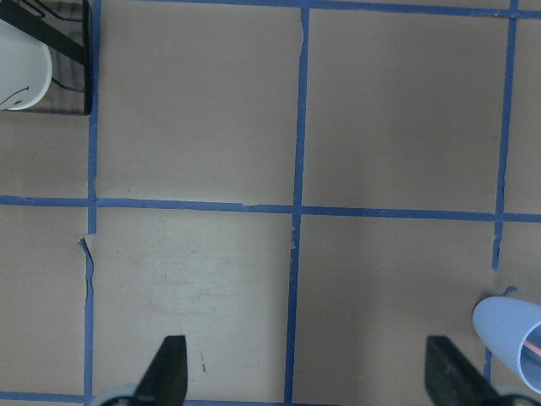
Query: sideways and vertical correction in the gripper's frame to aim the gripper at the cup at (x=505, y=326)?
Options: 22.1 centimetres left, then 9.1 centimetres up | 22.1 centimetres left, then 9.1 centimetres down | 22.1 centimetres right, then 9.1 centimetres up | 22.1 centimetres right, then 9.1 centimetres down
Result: 22.1 centimetres right, then 9.1 centimetres down
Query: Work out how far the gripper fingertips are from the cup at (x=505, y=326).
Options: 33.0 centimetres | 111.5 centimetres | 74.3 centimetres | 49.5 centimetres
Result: 33.0 centimetres
